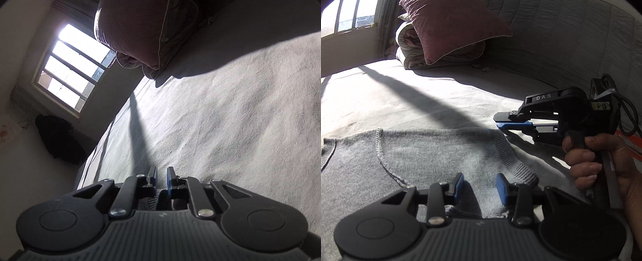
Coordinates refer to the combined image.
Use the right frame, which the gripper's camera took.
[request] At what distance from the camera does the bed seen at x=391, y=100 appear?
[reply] 289 mm
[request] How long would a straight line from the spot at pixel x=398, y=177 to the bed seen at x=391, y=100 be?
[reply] 234 mm
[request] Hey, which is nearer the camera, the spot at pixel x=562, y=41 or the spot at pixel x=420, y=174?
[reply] the spot at pixel x=420, y=174
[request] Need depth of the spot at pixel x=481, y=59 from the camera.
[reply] 792 mm
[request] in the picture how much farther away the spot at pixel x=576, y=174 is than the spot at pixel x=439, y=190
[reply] 56 mm
